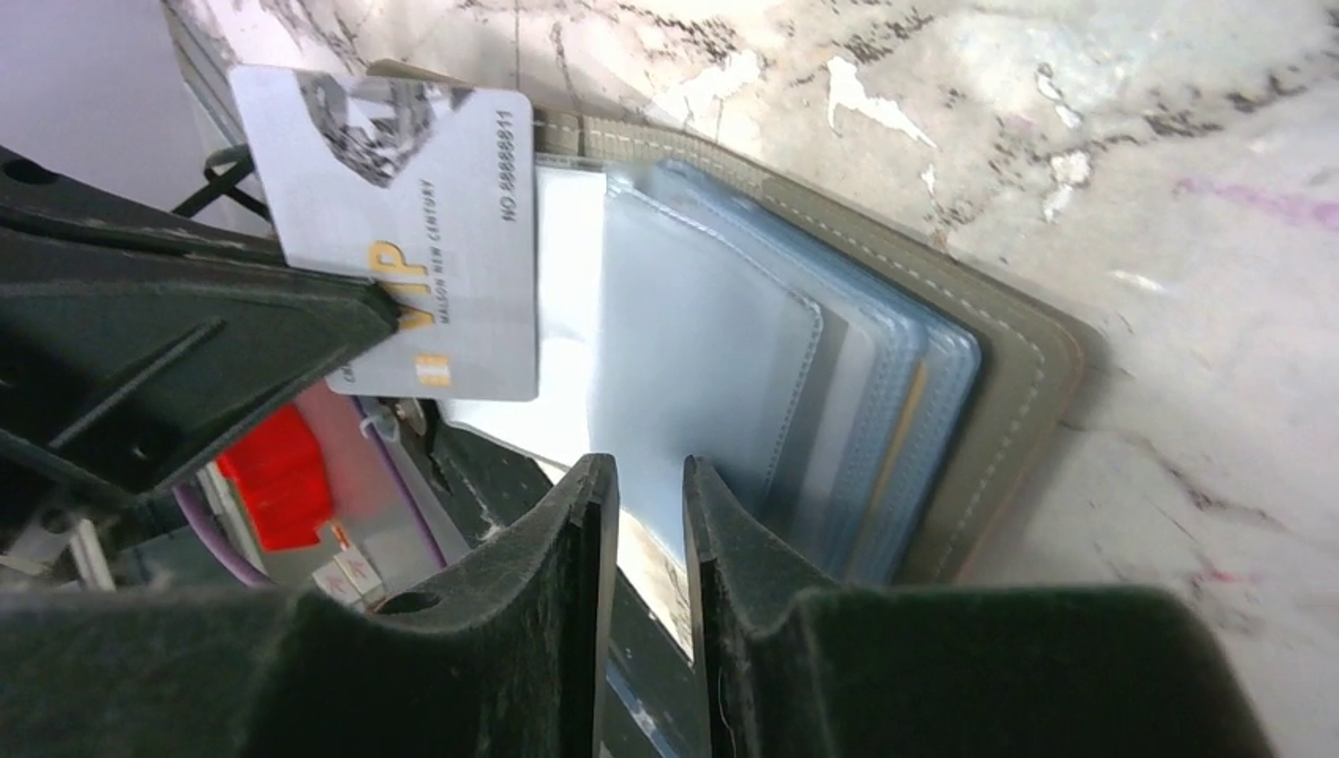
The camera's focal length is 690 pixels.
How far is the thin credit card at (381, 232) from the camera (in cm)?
14.6
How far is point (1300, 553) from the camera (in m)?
0.080
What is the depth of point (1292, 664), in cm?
8.5
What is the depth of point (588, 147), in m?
0.144
